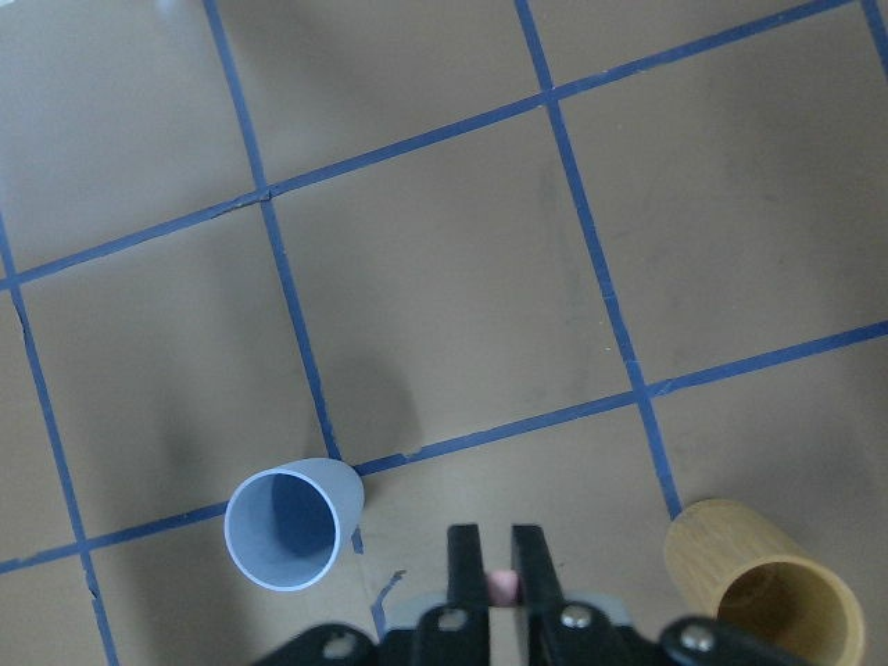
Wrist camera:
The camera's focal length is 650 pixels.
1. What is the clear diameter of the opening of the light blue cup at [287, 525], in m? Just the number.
0.07
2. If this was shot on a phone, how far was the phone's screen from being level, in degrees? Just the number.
9
